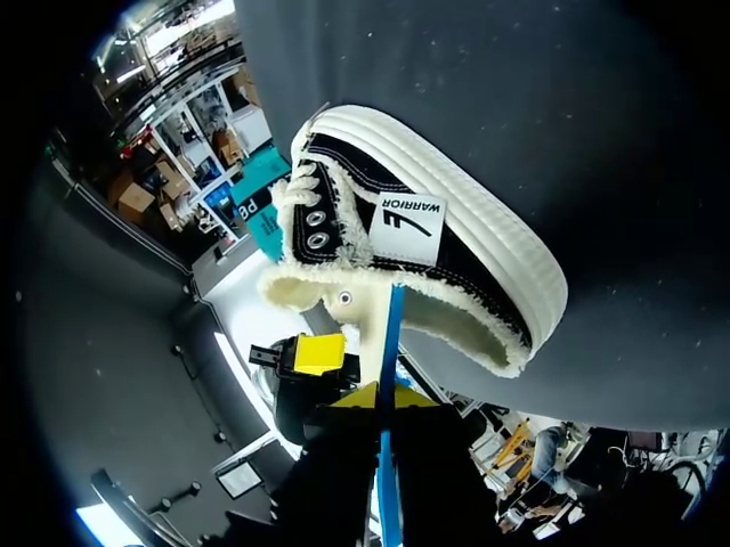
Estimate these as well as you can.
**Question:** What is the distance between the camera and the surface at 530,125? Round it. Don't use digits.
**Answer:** Seven centimetres

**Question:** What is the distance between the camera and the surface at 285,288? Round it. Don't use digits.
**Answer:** Fourteen centimetres

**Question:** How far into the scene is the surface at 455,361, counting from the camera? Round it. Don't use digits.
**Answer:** Thirty-five centimetres

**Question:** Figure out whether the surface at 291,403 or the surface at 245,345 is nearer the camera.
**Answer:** The surface at 291,403

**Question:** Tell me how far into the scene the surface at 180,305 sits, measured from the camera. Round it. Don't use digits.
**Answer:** Two hundred sixty-seven centimetres

